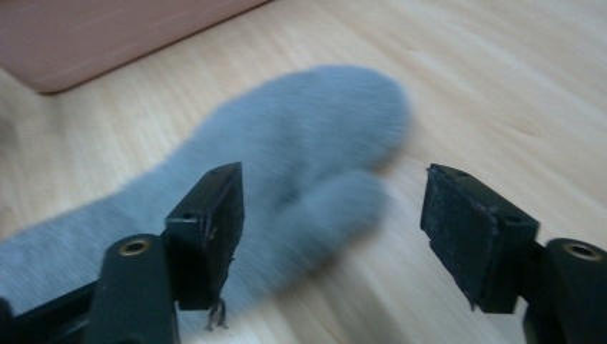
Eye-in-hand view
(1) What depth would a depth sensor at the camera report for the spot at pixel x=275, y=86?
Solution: approximately 18.0 centimeters
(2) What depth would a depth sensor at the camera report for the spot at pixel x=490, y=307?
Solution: approximately 7.4 centimeters
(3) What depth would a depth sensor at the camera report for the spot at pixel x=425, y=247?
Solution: approximately 15.5 centimeters
